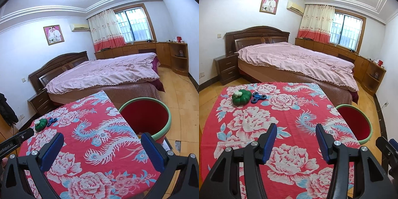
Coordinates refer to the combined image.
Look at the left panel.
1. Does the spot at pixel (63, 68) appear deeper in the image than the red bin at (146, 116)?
yes
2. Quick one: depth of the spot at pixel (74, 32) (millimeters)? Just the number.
2548
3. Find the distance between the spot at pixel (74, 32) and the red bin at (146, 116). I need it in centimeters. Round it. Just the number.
336
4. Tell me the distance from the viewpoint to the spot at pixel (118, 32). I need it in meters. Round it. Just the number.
2.72
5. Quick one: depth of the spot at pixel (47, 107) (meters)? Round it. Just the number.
1.77
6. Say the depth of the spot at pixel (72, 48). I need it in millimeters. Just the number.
2609
